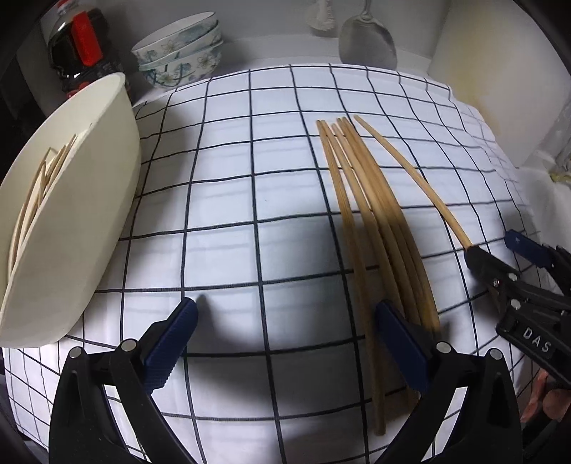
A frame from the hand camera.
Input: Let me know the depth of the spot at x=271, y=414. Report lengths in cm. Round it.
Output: about 9 centimetres
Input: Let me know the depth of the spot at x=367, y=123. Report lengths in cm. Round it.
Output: about 18 centimetres
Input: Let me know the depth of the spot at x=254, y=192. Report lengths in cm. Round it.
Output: about 15 centimetres
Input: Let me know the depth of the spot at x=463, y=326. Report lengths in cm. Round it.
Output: about 10 centimetres
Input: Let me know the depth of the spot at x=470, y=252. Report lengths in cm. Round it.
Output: about 12 centimetres
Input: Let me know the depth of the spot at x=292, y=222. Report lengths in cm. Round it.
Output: about 14 centimetres
